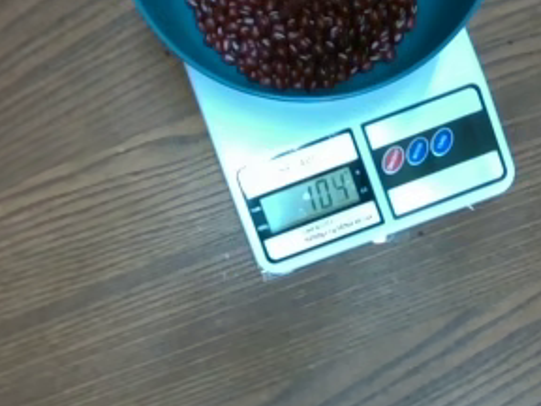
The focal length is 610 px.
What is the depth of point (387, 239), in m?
0.35
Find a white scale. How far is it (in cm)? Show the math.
Location: (350, 168)
Edge pixels: (226, 174), (489, 88)
Span in pixels = √((489 - 226)² + (174 - 88)²) = 277 px
Real span ≈ 15.2 cm
Distance from the camera = focal length · real span / span in pixels = 610 · 15.2 / 277 = 33.5 cm
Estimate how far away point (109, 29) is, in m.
0.36
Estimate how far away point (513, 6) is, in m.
0.36
